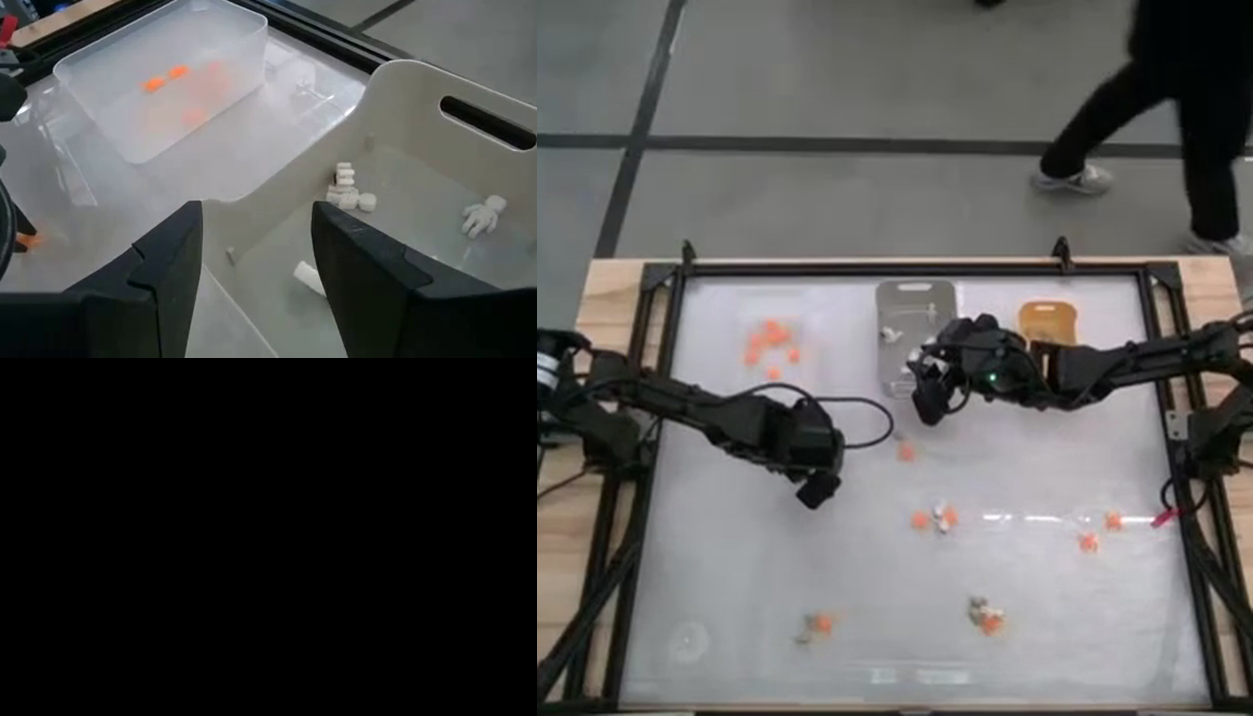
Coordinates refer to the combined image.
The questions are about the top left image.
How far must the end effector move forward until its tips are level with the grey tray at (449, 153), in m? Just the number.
0.138
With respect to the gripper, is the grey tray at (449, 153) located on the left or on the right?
right
